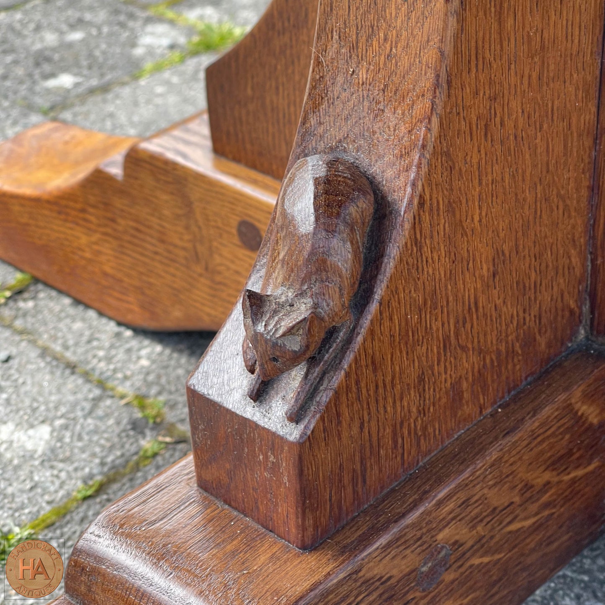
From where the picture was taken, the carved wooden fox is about 629 mm away.
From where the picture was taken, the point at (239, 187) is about 928 mm away.
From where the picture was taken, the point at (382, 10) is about 647 mm away.
